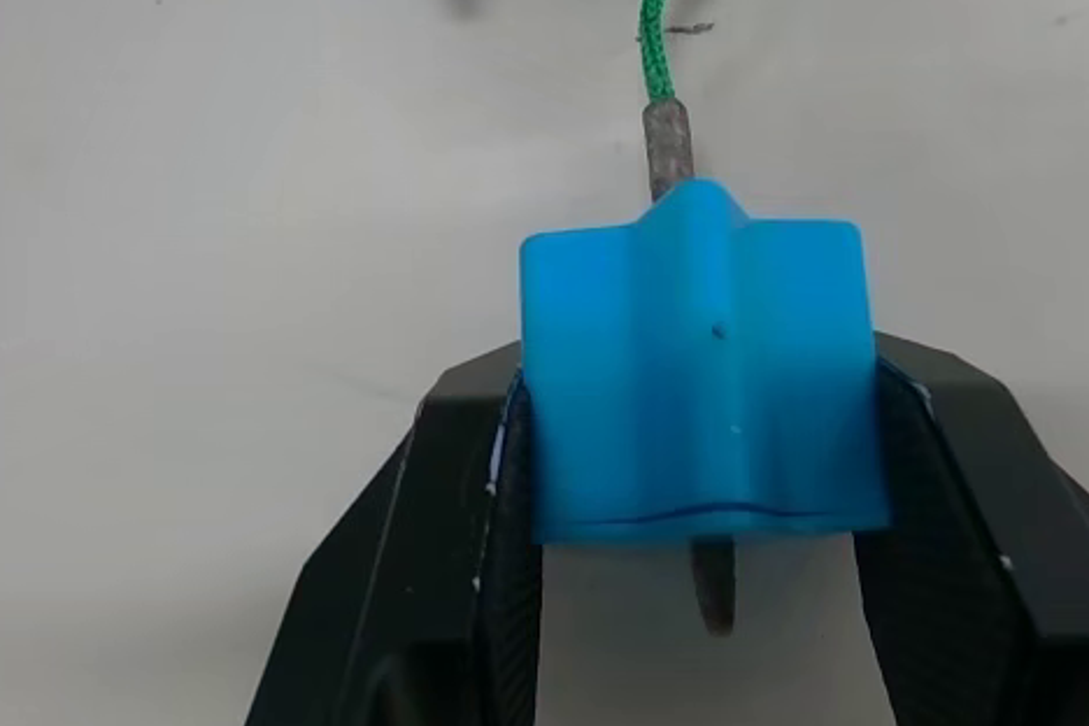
Give your best guess for how wide the small blue star-edged plastic block is. [inches] The true width of the small blue star-edged plastic block is 1.2 in.
Give the depth of the small blue star-edged plastic block relative to the camera. [inches] From the viewpoint of this photo, the small blue star-edged plastic block is 3.0 in away.
